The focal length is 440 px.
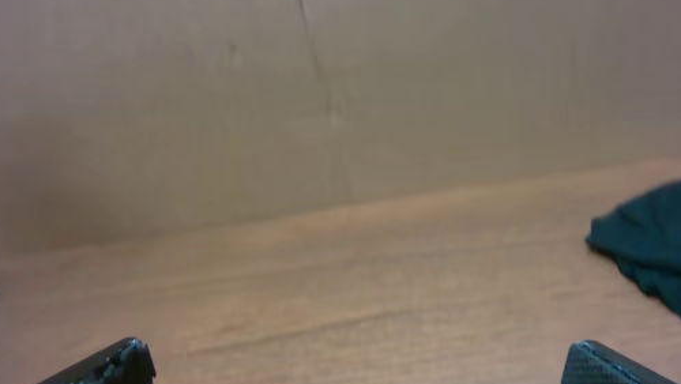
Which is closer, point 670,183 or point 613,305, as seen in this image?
point 613,305

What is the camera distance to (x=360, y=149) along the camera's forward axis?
0.612 m

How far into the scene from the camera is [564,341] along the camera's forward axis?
1.064ft

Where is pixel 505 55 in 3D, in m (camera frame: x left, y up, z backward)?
(-0.202, 0.167, -0.533)

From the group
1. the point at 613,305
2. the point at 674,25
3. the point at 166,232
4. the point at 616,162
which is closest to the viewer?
the point at 613,305

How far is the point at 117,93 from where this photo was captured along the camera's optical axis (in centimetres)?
61.8

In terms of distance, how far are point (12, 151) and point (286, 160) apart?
0.421 metres

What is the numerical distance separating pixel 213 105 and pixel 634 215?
51.9cm

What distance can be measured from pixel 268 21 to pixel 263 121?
5.15 inches

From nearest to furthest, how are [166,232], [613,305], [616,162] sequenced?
[613,305]
[616,162]
[166,232]

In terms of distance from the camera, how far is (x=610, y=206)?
0.478 metres

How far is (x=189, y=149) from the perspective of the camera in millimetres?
643

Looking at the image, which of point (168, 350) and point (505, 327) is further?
point (168, 350)

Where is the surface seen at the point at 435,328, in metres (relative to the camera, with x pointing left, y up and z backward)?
(-0.081, -0.117, -0.371)

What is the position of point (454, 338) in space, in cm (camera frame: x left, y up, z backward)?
(-9.3, -12.0, -35.5)

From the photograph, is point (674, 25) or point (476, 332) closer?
point (476, 332)

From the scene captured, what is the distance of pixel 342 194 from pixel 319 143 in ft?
0.272

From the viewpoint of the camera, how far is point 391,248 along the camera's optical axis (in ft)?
1.666

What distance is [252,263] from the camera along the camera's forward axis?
55.5cm

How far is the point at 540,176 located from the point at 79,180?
2.226ft

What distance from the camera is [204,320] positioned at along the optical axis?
46.4cm

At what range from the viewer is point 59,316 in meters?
0.544

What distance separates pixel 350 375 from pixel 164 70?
0.462 m
